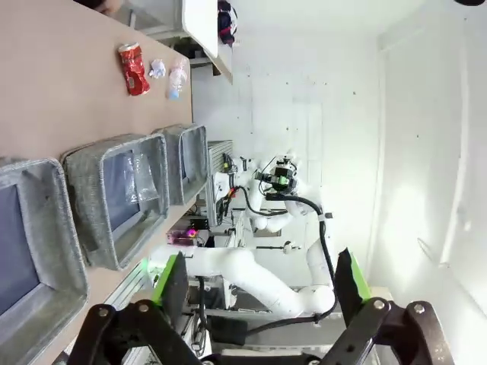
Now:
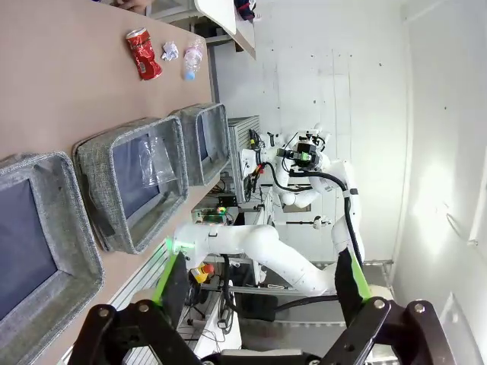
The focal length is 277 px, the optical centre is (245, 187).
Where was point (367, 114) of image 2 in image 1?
[339, 142]
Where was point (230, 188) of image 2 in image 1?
[200, 211]
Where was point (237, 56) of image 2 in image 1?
[213, 80]
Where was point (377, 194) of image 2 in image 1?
[346, 220]
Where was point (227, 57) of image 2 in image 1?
[203, 80]
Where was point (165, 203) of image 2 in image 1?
[145, 221]
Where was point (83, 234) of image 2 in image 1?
[69, 247]
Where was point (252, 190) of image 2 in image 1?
[224, 214]
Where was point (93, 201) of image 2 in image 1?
[78, 214]
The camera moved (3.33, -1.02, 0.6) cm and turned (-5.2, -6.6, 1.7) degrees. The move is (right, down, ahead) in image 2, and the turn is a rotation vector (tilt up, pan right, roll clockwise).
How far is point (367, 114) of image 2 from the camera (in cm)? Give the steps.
Same point in image 1: (339, 142)
Lens distortion: too large to triangulate
Depth by eye: about 334.1 cm
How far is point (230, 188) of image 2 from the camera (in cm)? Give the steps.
Same point in image 1: (200, 211)
Lens distortion: small
Without the rotation = (200, 211) rotated by (5.2, 6.6, -1.7) degrees = (233, 186)
Parallax in x = 233 - 230 = 3 px, too small to triangulate
Depth by eye: about 225.2 cm
